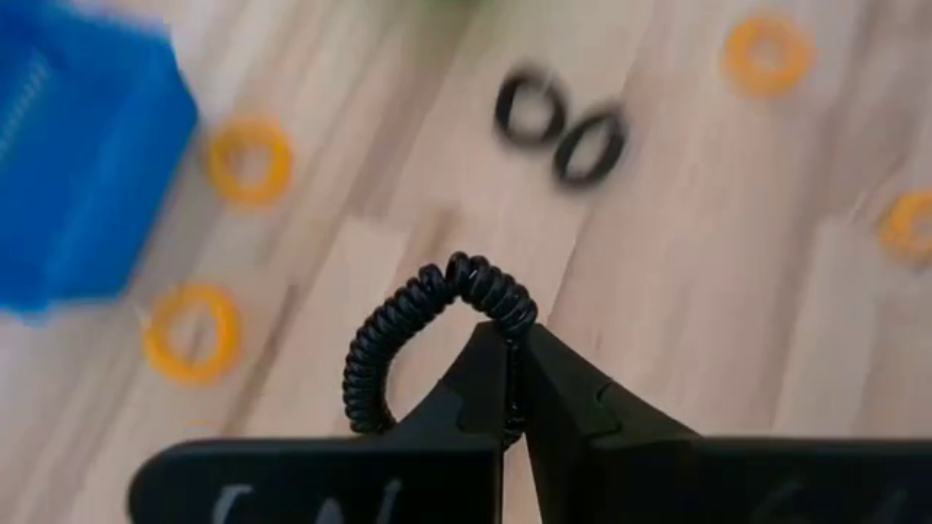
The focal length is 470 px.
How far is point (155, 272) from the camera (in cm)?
27.5
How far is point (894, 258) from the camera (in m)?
0.295
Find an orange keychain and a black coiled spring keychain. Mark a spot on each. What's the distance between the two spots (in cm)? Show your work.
Orange keychain: at (762, 80), depth ≈ 31.6 cm
Black coiled spring keychain: at (474, 281), depth ≈ 10.0 cm
Offset in the image plane ≈ 23.5 cm
Depth offset = 31.6 - 10.0 = 21.6 cm
Total distance = √(offset in the image plane² + depth offset²) = √(23.5² + 21.6²) = 31.9 cm
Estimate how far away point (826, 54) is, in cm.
32.2
